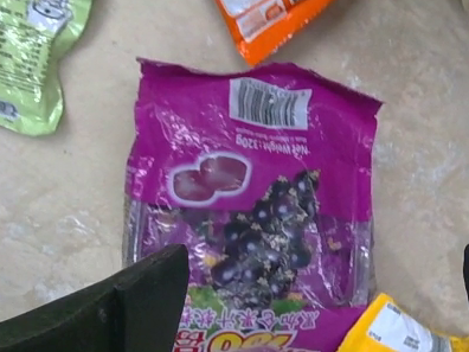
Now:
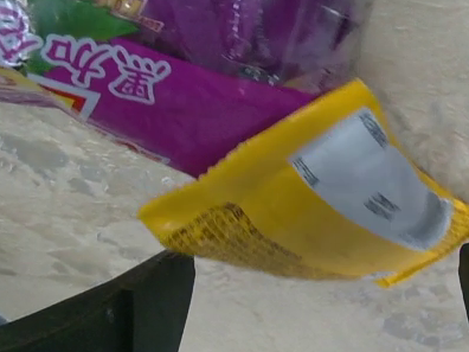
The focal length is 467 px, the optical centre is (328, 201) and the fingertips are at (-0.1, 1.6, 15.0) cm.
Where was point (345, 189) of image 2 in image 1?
[393, 338]
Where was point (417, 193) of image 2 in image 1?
[425, 333]
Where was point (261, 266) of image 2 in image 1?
out of view
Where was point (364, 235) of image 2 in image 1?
out of view
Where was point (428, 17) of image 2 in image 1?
[395, 257]
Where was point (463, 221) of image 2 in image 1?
[459, 346]
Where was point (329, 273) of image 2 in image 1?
out of view
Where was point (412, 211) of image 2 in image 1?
[427, 342]
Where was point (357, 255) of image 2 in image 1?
out of view
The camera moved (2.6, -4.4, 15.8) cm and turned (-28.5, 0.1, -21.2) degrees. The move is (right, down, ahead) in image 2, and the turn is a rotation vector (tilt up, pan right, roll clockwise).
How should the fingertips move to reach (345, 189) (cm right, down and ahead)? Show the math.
Same point in image 1: (393, 338)
Lens distortion: small
Corrected for the turn = (393, 338) rotated by (28.5, -0.1, 21.2) degrees = (380, 120)
Shift in y = 120 − 189 = -69 px
Pixels from centre = 120 − 201 = -81 px
Depth = (focal length × move down − pixels from centre × move ahead) / shift = (467 × (-4.4) − (-81) × 15.8) / (-69) = (-2054.8 − (-1279.8)) / (-69) = -775 / (-69) = 11.2 cm
Right of the camera = (x − centre x) × depth / focal length = (345 − 328) × 11.2 / 467 = 0.4 cm
Down from the camera = (y − centre y) × depth / focal length = (189 − 201) × 11.2 / 467 = -0.3 cm
From the fingertips = (right, down, depth) − fingertips = (0.4, -0.3, 11.2) − (-0.1, 1.6, 15.0) = (0.5, -1.9, -3.8) cm
Between the fingers? no
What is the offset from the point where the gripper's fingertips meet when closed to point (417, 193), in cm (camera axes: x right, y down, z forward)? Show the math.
Same point in image 1: (425, 333)
Lens distortion: small
Corrected for the turn = (425, 333) rotated by (28.5, -0.1, 21.2) degrees = (411, 126)
Shift in y = 126 − 193 = -67 px
Pixels from centre = 126 − 201 = -75 px
Depth = (focal length × move down − pixels from centre × move ahead) / shift = (467 × (-4.4) − (-75) × 15.8) / (-67) = (-2054.8 − (-1185)) / (-67) = -869.8 / (-67) = 13.0 cm
Right of the camera = (x − centre x) × depth / focal length = (417 − 328) × 13.0 / 467 = 2.5 cm
Down from the camera = (y − centre y) × depth / focal length = (193 − 201) × 13.0 / 467 = -0.2 cm
From the fingertips = (right, down, depth) − fingertips = (2.5, -0.2, 13.0) − (-0.1, 1.6, 15.0) = (2.6, -1.8, -2.0) cm
Between the fingers? no
